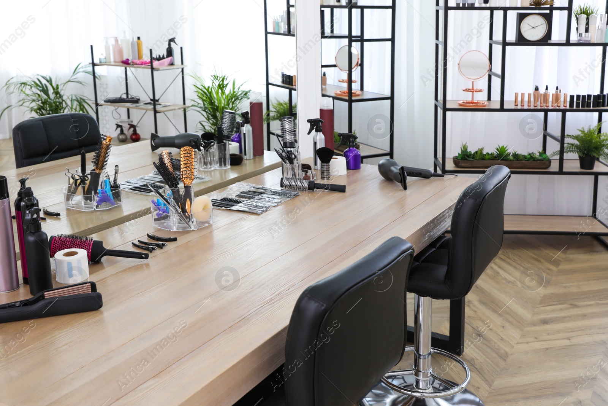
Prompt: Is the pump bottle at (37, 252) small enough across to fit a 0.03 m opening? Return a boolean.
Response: false

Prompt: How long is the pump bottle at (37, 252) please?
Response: It's 0.20 m long.

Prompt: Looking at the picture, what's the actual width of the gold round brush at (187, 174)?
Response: 0.04 m or so.

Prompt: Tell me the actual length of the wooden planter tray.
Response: It comes to about 0.48 m.

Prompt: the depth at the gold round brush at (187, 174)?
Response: About 2.56 m.

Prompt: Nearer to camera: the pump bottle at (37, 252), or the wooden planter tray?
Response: The pump bottle is closer to the camera.

